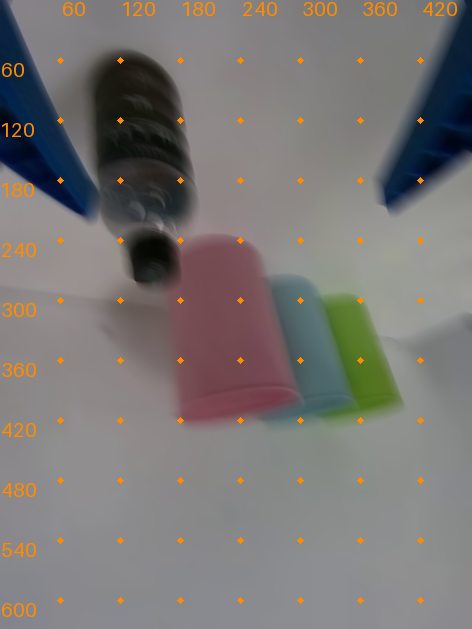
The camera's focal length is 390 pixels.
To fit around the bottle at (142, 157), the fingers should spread 6.4 centimetres.
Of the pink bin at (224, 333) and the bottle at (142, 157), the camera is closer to the bottle.
